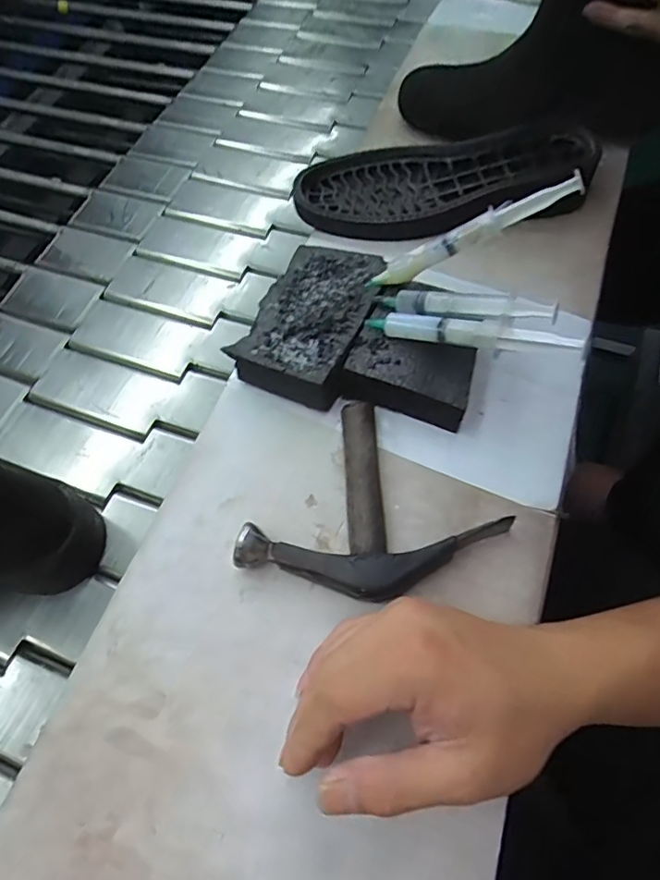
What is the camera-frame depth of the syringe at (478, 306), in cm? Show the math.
Edges: (376, 301), (557, 309)
Actual span across the line of sight ≈ 12.4 cm
Apparent span = √((557 - 376)² + (309 - 301)²) = 181 px
Focal length ≈ 550 px
Depth = focal length × actual span / apparent span = 550 × 12.4 / 181 = 37.7 cm
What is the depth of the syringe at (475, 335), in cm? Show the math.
Edges: (365, 325), (586, 343)
Actual span across the line of sight ≈ 14.4 cm
Apparent span = √((586 - 365)² + (343 - 325)²) = 222 px
Depth = focal length × actual span / apparent span = 550 × 14.4 / 222 = 35.7 cm
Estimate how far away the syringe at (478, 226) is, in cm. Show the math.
Edges: (367, 286), (581, 177)
Actual span across the line of sight ≈ 16.5 cm
Apparent span = √((581 - 367)² + (286 - 177)²) = 240 px
Depth = focal length × actual span / apparent span = 550 × 16.5 / 240 = 37.8 cm
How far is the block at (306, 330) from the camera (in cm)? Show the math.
Edges: (326, 247), (272, 394)
Actual span across the line of sight ≈ 11.7 cm
Apparent span = √((326 - 272)² + (394 - 247)²) = 157 px
Depth = focal length × actual span / apparent span = 550 × 11.7 / 157 = 41.0 cm
